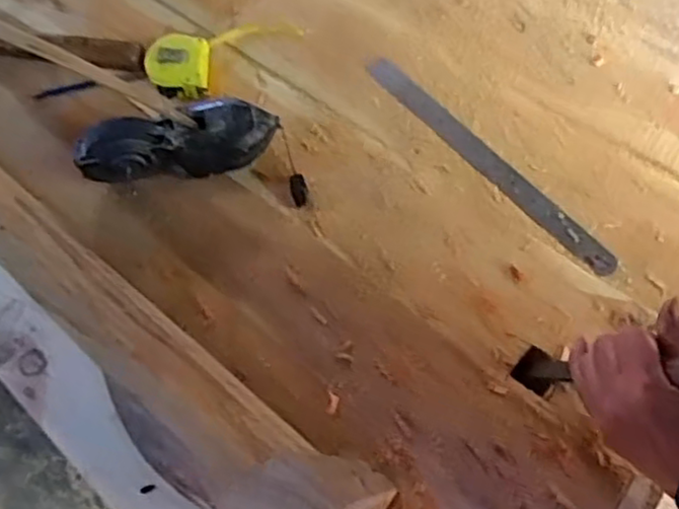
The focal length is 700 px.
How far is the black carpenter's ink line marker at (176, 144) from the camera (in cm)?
69.1
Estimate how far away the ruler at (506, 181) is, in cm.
70.8
